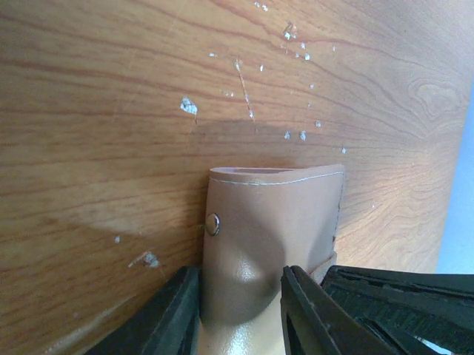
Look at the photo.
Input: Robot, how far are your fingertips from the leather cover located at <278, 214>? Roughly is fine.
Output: About 3 cm
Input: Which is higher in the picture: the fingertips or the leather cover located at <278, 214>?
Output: The leather cover located at <278, 214>
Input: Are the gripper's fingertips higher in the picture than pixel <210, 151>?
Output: No
